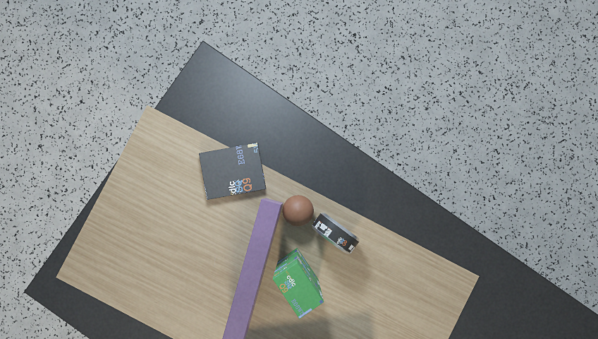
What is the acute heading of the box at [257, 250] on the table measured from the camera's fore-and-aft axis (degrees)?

11 deg

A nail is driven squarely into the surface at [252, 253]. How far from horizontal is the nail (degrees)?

90 deg

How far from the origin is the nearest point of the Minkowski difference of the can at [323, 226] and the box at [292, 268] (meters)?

0.047 m

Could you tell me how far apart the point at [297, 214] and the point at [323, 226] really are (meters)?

0.051 m

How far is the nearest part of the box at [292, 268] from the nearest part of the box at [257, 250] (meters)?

0.019 m

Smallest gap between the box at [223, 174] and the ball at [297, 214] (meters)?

0.043 m

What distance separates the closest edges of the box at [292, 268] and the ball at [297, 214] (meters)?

0.041 m

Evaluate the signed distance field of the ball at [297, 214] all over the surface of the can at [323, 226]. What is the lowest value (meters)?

0.007 m

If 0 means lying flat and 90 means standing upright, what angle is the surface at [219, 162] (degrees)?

0 deg

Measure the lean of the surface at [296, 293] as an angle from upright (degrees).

90 deg

